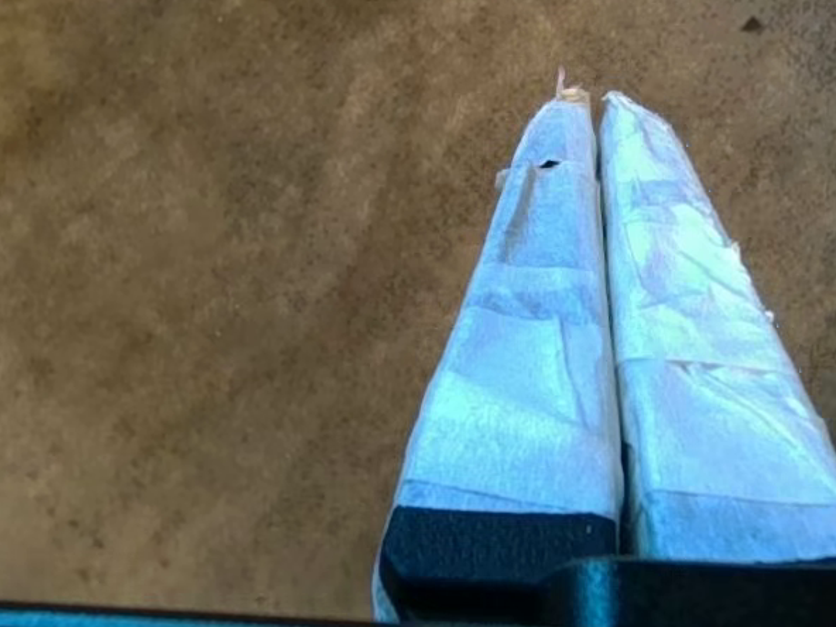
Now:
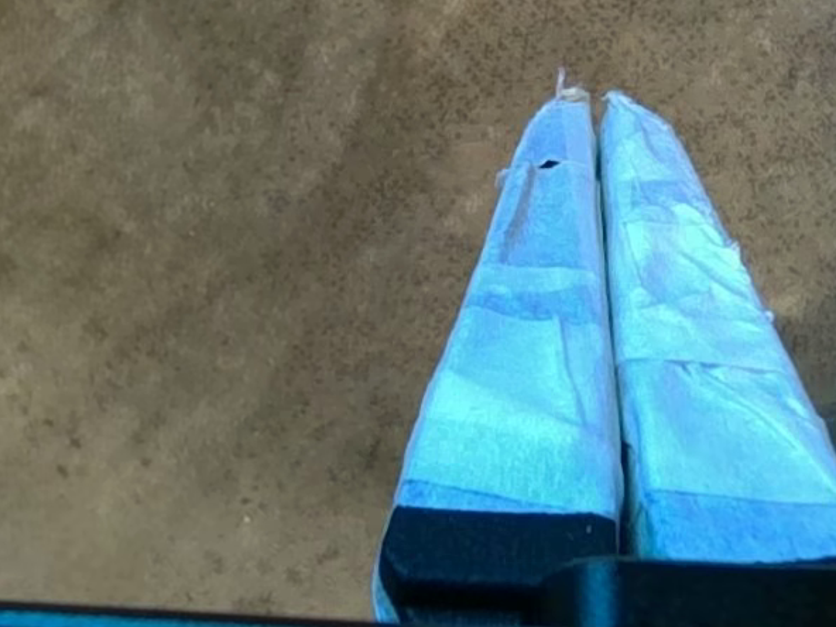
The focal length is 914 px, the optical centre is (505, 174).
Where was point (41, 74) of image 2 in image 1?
[88, 192]
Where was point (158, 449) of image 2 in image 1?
[177, 549]
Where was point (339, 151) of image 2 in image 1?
[353, 255]
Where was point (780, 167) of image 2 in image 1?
[749, 257]
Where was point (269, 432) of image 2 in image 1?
[284, 527]
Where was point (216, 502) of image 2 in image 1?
[232, 600]
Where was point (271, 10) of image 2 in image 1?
[294, 132]
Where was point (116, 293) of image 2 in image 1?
[145, 393]
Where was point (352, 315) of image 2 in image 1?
[364, 408]
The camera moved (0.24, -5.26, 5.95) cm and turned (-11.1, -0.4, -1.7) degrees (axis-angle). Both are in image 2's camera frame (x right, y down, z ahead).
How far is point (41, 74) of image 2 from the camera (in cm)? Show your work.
Match in image 1: (88, 192)
Lens distortion: small
With the camera's turn undone = (88, 192) rotated by (11.1, 0.4, 1.7) degrees = (91, 1)
Parallax in y = 1 - 74 = -73 px
Pixels from centre = 1 - 174 = -173 px
Depth = (focal length × move down - pixels from centre × move ahead) / parallax = (914 × (-5.26) - (-173) × 5.95) / (-73) = (-4807.64 - (-1029.35)) / (-73) = -3778.29 / (-73) = 51.8 cm
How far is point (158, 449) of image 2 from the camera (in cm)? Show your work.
Match in image 1: (177, 549)
Lens distortion: small
With the camera's turn undone = (177, 549) rotated by (11.1, 0.4, 1.7) degrees = (194, 345)
Parallax in y = 345 - 449 = -104 px
Pixels from centre = 345 - 174 = 171 px
Depth = (focal length × move down - pixels from centre × move ahead) / parallax = (914 × (-5.26) - 171 × 5.95) / (-104) = (-4807.64 - 1017.45) / (-104) = -5825.09 / (-104) = 56.0 cm
